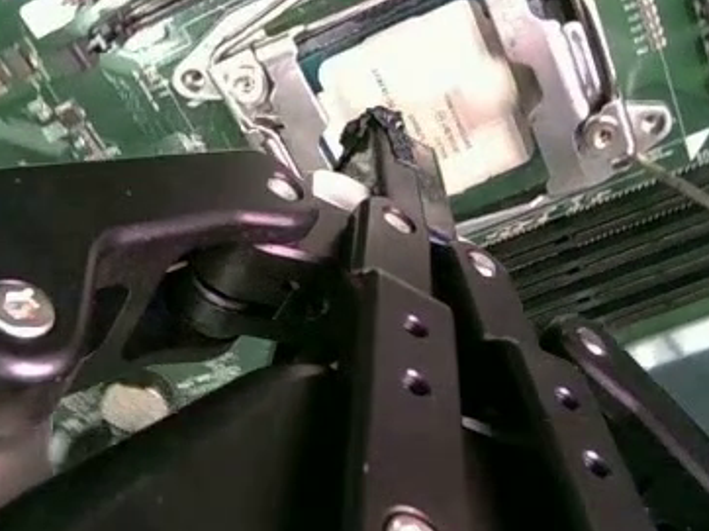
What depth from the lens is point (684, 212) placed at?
199 mm

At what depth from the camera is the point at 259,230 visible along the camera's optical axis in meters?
0.11

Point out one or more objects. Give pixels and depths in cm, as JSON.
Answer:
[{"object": "cpu", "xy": [451, 79], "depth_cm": 17.3}]

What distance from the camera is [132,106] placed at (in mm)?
184

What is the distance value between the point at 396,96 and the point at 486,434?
97 mm

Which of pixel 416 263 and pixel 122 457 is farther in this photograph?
pixel 416 263

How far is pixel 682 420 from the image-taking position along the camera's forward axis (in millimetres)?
116

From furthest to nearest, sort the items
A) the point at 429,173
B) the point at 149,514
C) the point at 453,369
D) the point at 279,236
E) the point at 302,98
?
1. the point at 302,98
2. the point at 429,173
3. the point at 279,236
4. the point at 453,369
5. the point at 149,514

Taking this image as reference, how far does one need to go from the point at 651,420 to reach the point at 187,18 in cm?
12.6

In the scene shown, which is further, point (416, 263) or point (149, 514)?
point (416, 263)

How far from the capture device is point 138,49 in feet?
0.58

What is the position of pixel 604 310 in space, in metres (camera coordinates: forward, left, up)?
(0.215, -0.068, -0.012)

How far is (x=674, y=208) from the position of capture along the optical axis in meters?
0.20

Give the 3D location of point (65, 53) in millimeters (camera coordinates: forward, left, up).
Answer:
(158, 61, 44)

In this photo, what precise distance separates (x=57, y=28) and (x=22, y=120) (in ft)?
0.12

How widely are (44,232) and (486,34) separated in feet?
0.38

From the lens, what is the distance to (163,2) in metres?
0.17

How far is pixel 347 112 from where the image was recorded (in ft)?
0.58
